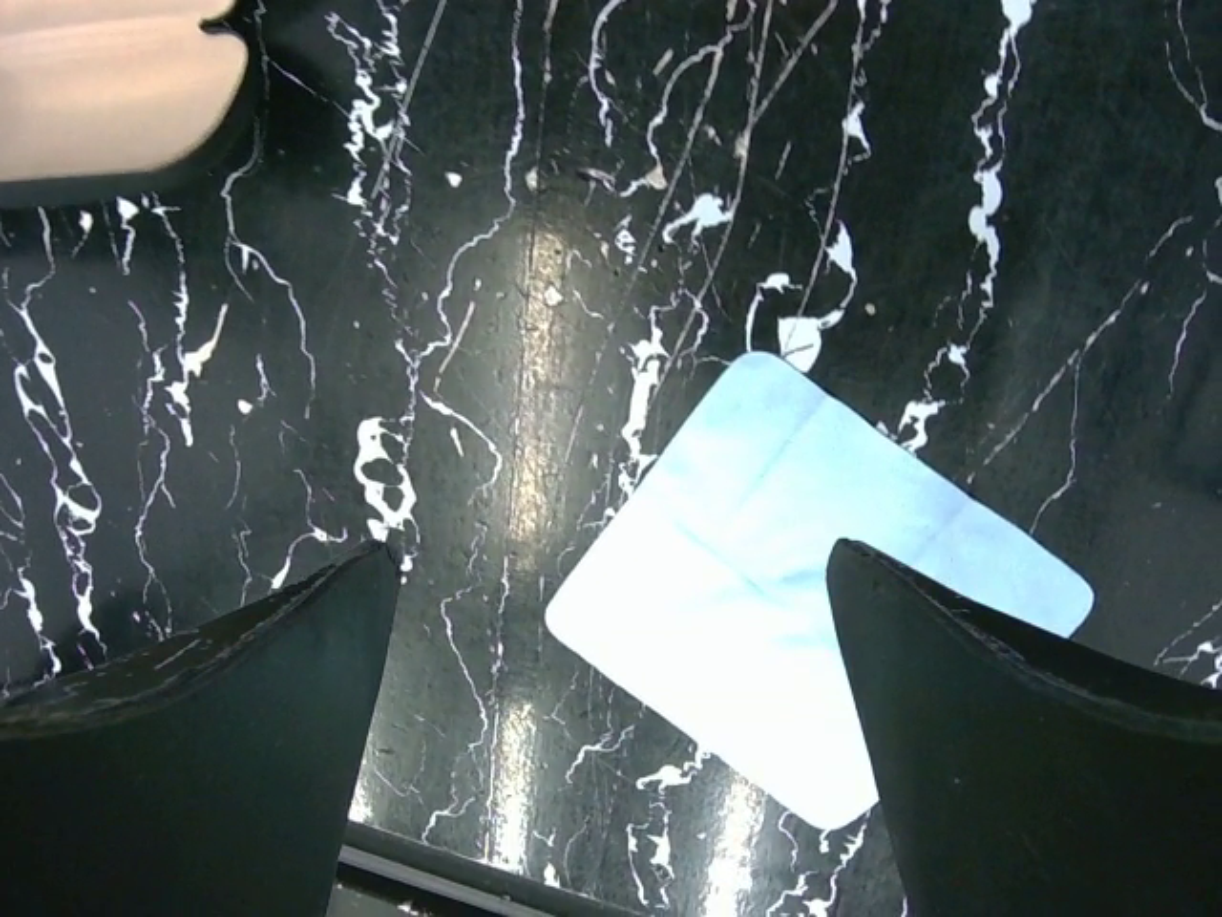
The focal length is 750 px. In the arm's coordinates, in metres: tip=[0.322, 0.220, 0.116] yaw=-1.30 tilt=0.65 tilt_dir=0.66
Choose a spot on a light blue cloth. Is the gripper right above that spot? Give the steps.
Light blue cloth: at (697, 606)
Spot straight below the gripper: (702, 440)
Error right in the image ≈ -0.001 m
Error up in the image ≈ -0.062 m
Image right, in the arm's axes = (cos(yaw), sin(yaw)) = (cos(-1.30), sin(-1.30)) = (0.267, -0.964)
Image up, in the arm's axes = (-sin(yaw), cos(yaw)) = (0.964, 0.267)
Move = error right × image right + error up × image up = -0.001 × (0.267, -0.964) + (-0.062) × (0.964, 0.267) = (-0.060, -0.016) m
Goal = tip + move = (0.322, 0.220) + (-0.060, -0.016) = (0.262, 0.204) m
Length of the move = √((-0.060)² + (-0.016)²) = 0.062 m
Lined up (within 0.02 m)? 0.062 ≥ 0.02, so no
